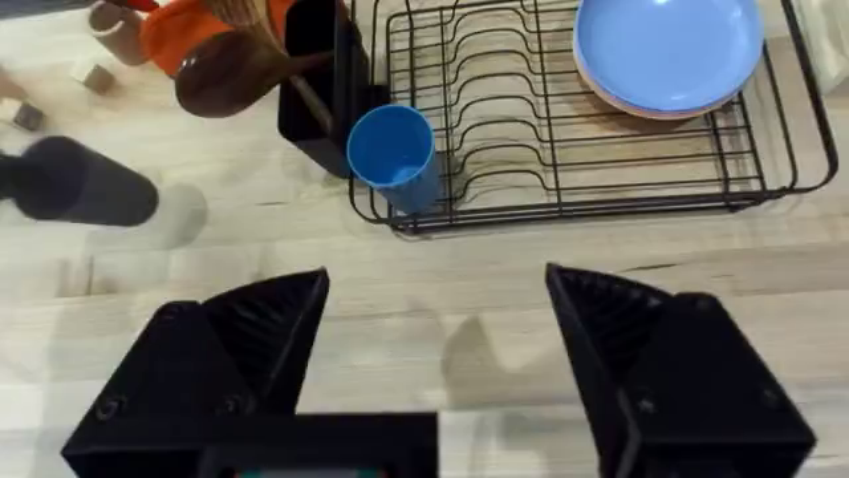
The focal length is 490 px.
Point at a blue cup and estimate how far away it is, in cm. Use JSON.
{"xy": [390, 140], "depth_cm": 46.3}
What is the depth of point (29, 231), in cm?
58.0
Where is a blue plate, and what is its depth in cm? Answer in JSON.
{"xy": [667, 52], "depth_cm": 49.7}
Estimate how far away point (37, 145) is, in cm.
40.7
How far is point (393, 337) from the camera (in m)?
0.49
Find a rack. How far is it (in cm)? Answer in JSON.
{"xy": [547, 157], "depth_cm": 51.4}
